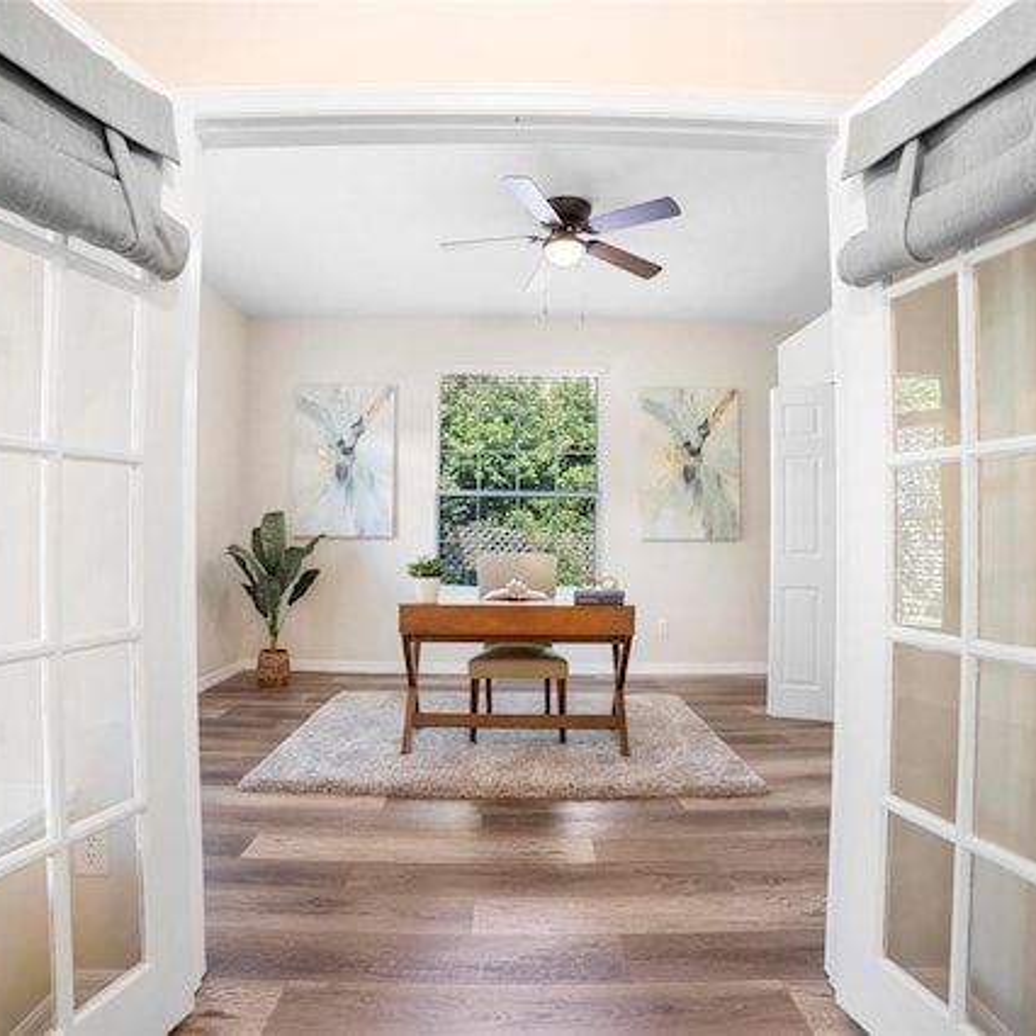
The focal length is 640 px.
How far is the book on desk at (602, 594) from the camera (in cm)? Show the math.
Edges: (573, 596), (625, 596)
Physical size ≈ 25.1 cm
Size in pixels = 625 − 573 = 52 px
Distance from the camera = focal length × physical size / size in pixels = 640 × 25.1 / 52 = 308.9 cm
